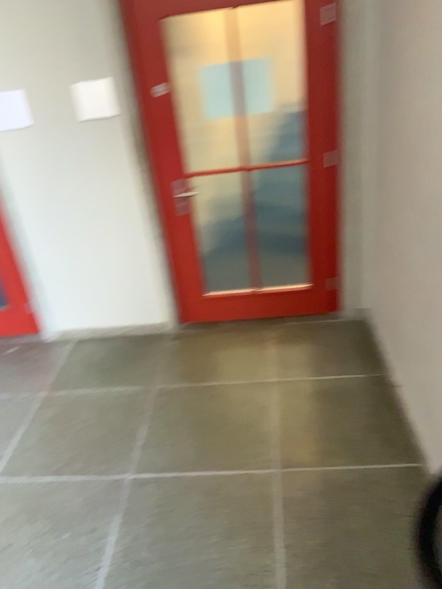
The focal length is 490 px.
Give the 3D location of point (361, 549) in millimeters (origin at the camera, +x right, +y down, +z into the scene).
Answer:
(554, 1020, 1950)

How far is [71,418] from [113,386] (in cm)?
33

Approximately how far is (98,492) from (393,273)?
185cm

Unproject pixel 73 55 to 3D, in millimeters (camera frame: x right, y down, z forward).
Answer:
(-837, -1343, 2777)

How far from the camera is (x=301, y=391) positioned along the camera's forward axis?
2.83 metres

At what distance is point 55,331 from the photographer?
12.0ft

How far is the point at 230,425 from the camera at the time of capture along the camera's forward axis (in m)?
2.65

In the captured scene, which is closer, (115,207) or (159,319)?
(115,207)

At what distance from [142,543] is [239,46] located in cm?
258

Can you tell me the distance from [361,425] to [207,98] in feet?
6.70

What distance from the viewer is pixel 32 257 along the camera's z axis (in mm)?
3406

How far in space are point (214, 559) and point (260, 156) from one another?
7.35ft

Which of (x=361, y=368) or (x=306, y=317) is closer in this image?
(x=361, y=368)

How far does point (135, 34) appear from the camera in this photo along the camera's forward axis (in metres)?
2.75

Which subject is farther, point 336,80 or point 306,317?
point 306,317

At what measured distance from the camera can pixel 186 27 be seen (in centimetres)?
274

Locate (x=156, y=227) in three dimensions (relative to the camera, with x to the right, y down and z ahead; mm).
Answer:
(-434, -432, 3262)

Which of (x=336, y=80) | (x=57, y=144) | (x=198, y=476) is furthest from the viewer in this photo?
(x=57, y=144)

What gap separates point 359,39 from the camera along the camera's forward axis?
2643mm

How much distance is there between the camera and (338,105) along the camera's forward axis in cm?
288

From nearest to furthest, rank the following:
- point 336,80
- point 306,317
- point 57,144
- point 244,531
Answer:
1. point 244,531
2. point 336,80
3. point 57,144
4. point 306,317

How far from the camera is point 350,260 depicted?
3.31 metres

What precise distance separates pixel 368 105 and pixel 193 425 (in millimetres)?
2018
